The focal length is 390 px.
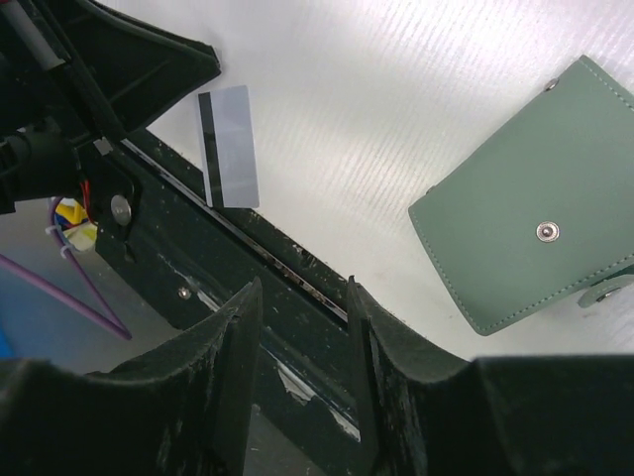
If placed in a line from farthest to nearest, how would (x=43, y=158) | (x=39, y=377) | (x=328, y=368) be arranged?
(x=43, y=158)
(x=328, y=368)
(x=39, y=377)

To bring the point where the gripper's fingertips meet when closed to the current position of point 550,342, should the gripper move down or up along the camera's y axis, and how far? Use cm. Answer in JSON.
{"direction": "down", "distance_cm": 3.4}

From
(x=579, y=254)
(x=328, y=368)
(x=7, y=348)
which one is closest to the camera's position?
(x=579, y=254)

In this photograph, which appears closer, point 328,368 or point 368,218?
point 368,218

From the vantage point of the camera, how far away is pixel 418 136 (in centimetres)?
21.2

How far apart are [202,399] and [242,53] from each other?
0.244m

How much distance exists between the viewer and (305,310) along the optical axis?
28.5cm

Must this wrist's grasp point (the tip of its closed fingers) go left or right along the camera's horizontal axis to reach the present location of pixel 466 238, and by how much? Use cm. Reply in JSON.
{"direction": "right", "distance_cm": 8.0}

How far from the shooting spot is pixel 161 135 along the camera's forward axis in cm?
31.9

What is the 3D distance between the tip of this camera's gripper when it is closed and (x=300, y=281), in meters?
0.134

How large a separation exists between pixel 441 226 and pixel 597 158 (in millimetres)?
72

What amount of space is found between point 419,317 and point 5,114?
24.5 centimetres

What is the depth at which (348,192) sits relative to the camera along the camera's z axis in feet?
0.795

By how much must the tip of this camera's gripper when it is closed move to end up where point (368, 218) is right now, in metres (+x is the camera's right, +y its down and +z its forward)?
(0.036, -0.033, 0.091)

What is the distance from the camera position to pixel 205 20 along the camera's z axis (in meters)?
0.268

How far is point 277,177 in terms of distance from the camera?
0.268m

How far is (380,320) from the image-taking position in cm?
10.3

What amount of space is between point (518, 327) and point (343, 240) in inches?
4.42

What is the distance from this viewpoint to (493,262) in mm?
189

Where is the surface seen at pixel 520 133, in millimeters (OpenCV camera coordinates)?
(91, -48, 174)

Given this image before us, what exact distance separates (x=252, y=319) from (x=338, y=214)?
136mm

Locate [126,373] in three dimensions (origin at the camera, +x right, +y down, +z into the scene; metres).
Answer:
(-0.034, 0.023, 0.068)

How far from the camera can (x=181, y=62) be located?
23.8 cm

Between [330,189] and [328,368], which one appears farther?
[328,368]

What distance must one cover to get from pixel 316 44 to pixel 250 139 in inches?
3.08

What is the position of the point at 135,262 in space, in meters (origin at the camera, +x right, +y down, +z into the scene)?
(-0.179, 0.022, 0.376)

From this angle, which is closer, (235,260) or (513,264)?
(513,264)
